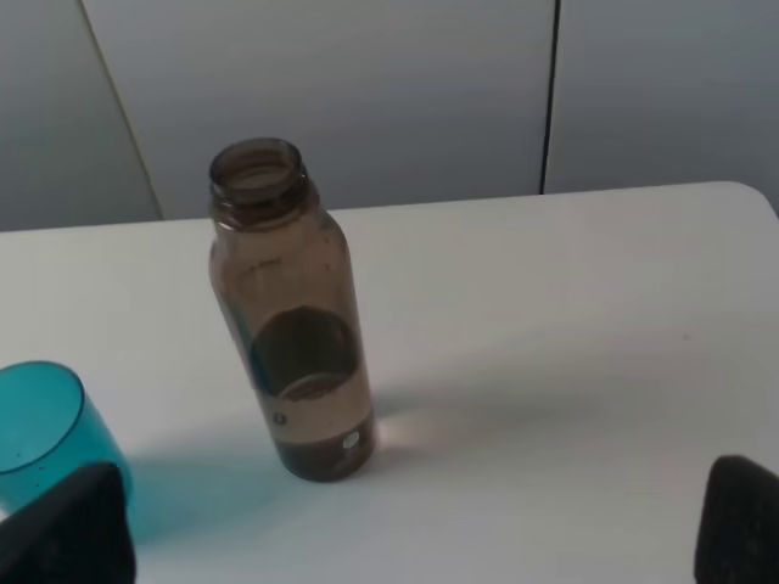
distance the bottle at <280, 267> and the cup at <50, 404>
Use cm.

approximately 18.6 centimeters

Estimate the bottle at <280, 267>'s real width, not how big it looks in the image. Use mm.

approximately 61 millimeters

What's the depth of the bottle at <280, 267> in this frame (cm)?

approximately 31.7 centimeters

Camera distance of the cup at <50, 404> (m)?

approximately 0.414 meters

